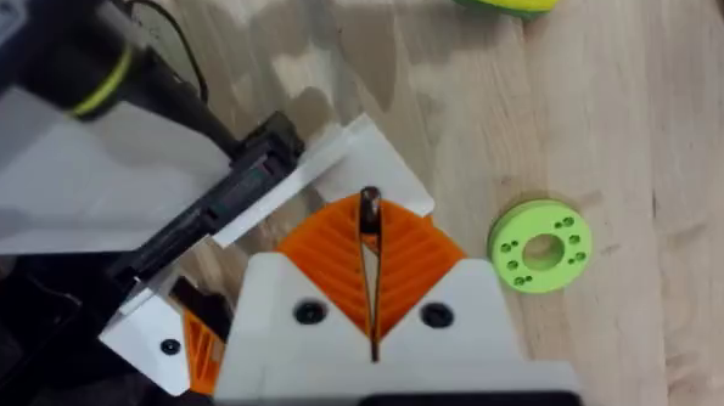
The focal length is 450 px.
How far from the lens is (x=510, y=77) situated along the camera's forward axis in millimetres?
358

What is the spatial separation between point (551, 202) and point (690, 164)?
0.128 metres

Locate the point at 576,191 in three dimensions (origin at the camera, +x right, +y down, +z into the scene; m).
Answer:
(0.190, -0.010, 0.396)

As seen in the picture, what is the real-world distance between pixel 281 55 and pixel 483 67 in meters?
0.161

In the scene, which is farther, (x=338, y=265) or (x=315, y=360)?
(x=338, y=265)

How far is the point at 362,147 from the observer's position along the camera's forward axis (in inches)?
7.84

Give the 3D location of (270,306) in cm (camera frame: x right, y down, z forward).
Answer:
(-2.4, 2.7, 11.7)

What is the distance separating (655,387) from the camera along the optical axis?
1.579 ft

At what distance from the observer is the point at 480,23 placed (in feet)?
1.125

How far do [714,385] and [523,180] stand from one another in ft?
1.096

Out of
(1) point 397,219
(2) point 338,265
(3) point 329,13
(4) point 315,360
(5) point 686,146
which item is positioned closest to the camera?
(4) point 315,360

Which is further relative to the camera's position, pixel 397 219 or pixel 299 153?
pixel 299 153

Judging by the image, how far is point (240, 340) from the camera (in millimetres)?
108

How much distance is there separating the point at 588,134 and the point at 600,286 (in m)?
0.155

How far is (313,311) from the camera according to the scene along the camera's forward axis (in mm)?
119

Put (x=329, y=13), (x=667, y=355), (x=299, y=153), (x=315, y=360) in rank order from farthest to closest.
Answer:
(x=667, y=355) → (x=329, y=13) → (x=299, y=153) → (x=315, y=360)

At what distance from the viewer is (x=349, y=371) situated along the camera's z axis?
0.323 feet

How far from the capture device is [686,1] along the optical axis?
1.117ft

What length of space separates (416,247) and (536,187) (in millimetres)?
287

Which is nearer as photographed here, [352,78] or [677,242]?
[352,78]

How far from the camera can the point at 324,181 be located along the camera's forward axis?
20.2 centimetres

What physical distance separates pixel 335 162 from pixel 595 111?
10.93 inches

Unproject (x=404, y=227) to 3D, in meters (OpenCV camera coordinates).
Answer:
(0.015, 0.009, 0.155)
